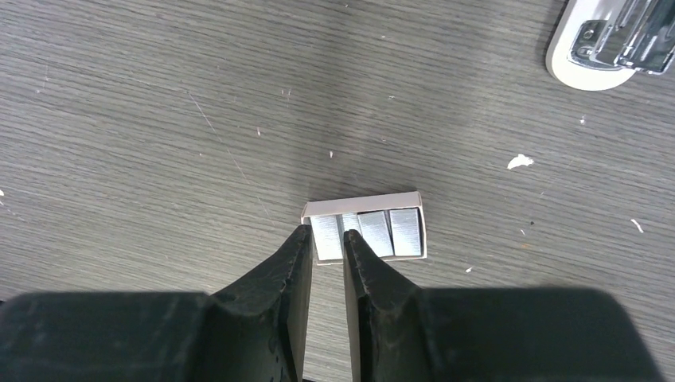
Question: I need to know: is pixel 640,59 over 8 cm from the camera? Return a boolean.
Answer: True

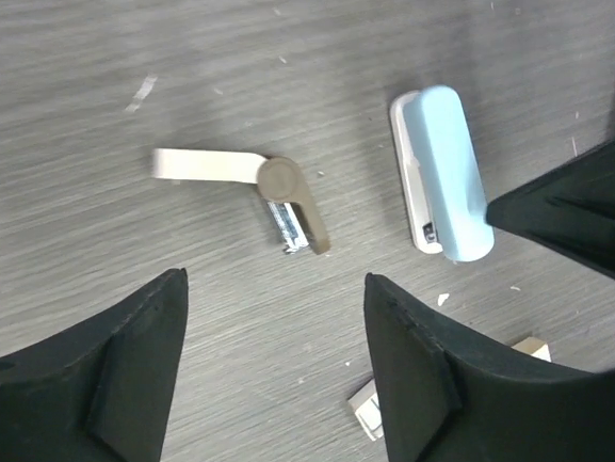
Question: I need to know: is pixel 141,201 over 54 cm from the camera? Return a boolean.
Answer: False

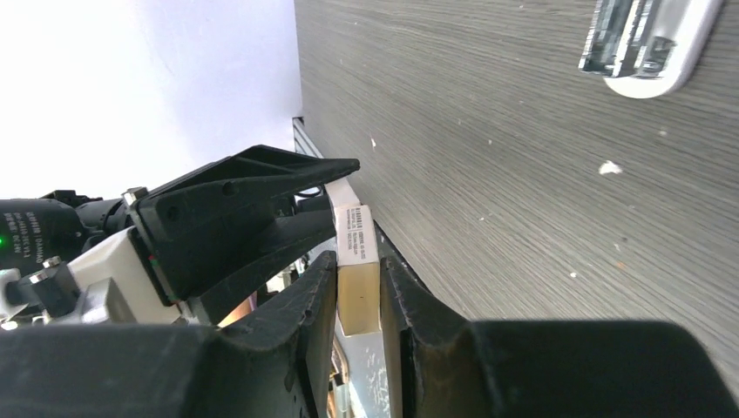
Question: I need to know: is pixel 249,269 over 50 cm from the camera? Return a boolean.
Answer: False

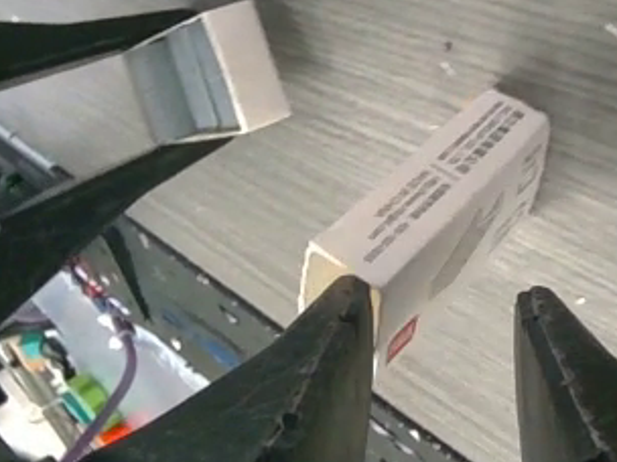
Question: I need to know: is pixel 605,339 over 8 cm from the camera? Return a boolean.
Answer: True

